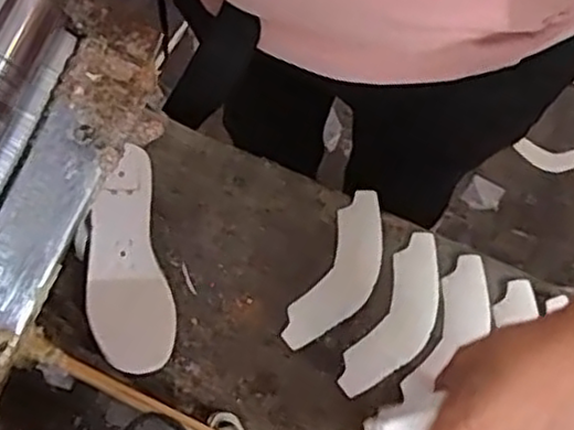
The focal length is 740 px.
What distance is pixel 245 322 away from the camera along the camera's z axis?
494 millimetres

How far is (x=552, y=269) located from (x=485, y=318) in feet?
2.579

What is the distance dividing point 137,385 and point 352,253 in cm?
16.7

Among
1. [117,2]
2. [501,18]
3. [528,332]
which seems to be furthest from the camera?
[117,2]

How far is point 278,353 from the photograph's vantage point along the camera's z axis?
491 mm

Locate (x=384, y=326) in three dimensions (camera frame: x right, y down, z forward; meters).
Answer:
(0.065, 0.075, 0.497)

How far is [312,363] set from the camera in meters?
0.492

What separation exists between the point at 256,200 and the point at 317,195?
42 millimetres

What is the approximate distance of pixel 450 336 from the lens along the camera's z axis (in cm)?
49.5

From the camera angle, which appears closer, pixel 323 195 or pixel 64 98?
pixel 64 98

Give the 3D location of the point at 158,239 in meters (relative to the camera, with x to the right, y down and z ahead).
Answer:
(-0.088, 0.017, 0.504)

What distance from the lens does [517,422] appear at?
14.66 inches

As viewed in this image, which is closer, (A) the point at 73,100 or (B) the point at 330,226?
(A) the point at 73,100

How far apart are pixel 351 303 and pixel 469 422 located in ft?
0.462

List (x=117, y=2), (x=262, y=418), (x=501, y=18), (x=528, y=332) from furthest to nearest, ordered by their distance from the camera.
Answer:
(x=117, y=2)
(x=262, y=418)
(x=528, y=332)
(x=501, y=18)

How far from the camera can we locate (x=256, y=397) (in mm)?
484

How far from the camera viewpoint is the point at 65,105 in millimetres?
302

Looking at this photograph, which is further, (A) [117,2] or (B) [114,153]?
(A) [117,2]

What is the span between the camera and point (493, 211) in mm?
1249

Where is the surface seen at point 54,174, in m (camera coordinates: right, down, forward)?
(-0.094, -0.016, 0.297)

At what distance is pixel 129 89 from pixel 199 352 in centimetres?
23.0

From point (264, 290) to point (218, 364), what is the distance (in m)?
0.058

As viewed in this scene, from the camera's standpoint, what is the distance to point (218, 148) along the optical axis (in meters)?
0.523
